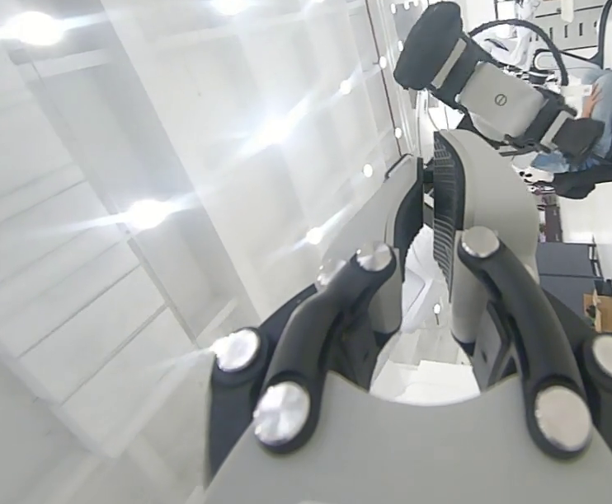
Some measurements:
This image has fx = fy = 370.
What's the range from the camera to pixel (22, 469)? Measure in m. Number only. 4.65
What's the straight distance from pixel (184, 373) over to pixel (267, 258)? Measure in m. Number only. 1.50
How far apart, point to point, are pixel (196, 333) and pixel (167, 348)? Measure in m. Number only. 0.35
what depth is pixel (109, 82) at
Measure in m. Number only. 4.37
